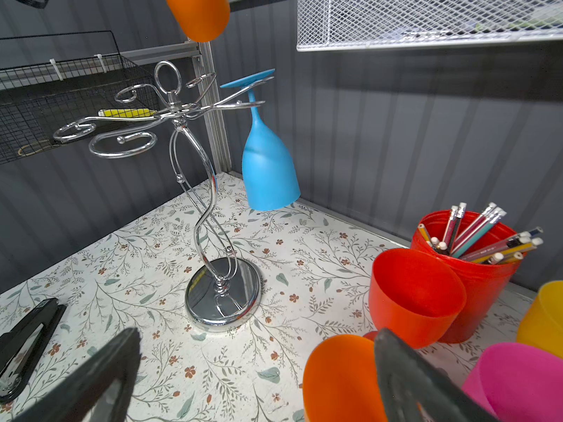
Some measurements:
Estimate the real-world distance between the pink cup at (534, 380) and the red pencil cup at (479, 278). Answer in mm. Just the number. 102
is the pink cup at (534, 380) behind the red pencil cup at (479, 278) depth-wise Nope
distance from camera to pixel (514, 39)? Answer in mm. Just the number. 245
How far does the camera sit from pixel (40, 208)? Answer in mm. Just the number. 507
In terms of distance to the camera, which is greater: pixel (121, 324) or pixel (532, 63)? pixel (121, 324)
